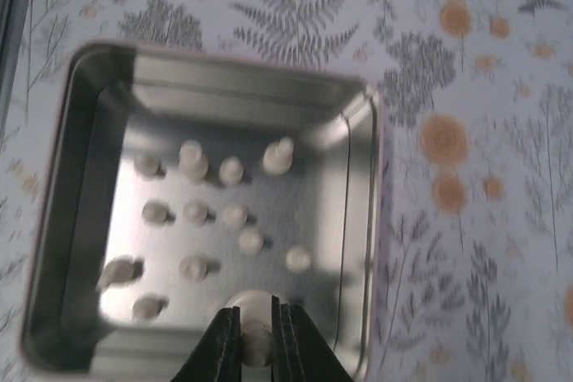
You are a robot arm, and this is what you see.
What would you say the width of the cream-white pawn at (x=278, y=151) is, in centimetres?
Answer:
Something like 2.0 cm.
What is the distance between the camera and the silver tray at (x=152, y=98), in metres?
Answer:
I'd estimate 0.246 m.
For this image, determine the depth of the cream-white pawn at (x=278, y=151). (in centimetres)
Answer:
It's 23.1 cm away.
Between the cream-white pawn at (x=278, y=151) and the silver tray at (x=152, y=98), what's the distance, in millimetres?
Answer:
That's roughly 96 mm.
